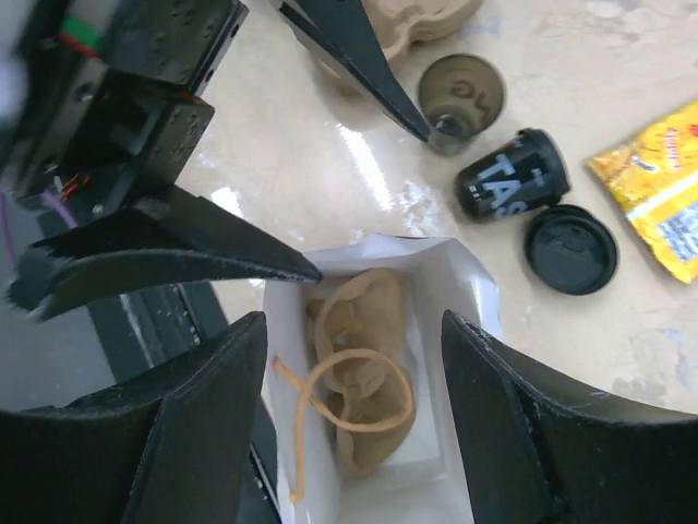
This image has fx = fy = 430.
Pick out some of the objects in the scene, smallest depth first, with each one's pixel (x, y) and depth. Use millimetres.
1. black round lid: [545, 146], 427 mm
2. black cup: [528, 173], 434 mm
3. black round lid: [569, 250], 476 mm
4. yellow snack packet: [652, 176], 478 mm

